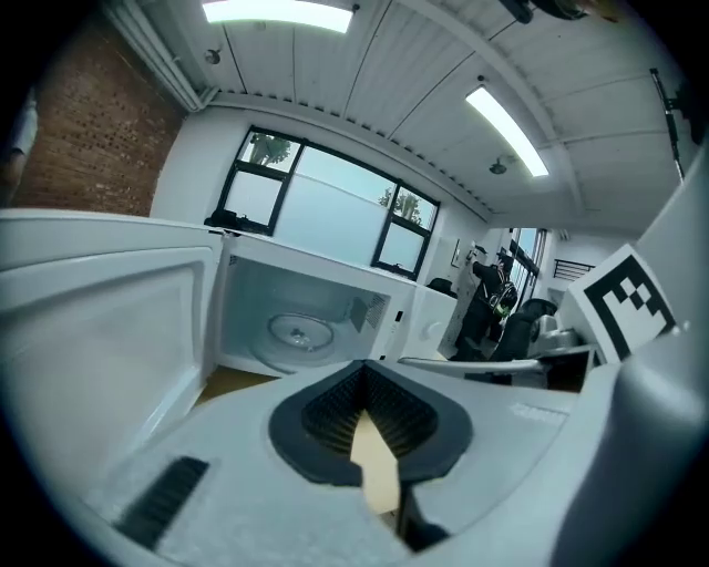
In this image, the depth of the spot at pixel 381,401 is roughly 9 centimetres.
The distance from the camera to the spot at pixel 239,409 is 5 centimetres.
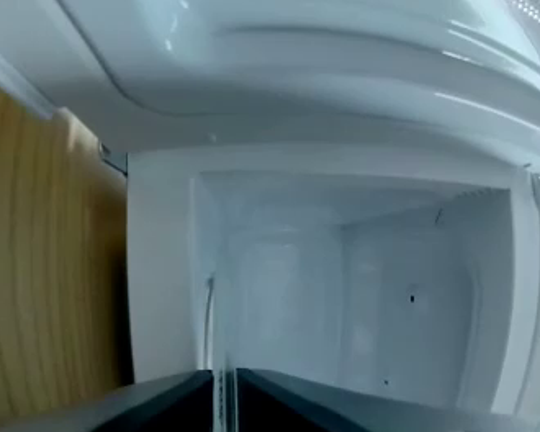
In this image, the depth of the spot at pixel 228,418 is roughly 8 centimetres.
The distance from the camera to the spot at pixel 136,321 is 7 centimetres.
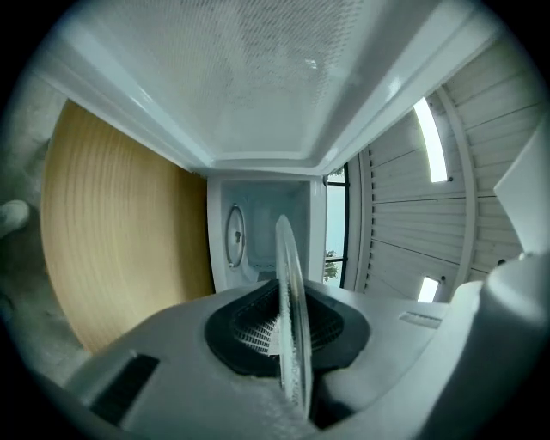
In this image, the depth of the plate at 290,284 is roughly 10 centimetres.
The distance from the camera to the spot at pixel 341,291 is 8 centimetres.
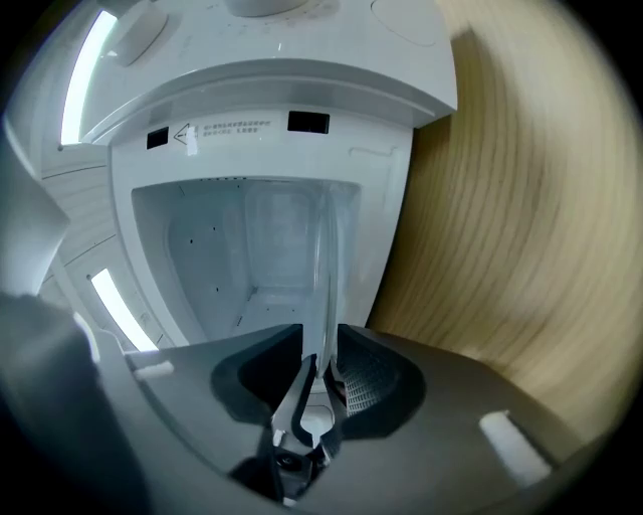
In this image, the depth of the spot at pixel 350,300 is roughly 11 centimetres.
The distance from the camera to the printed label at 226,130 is 6 centimetres.
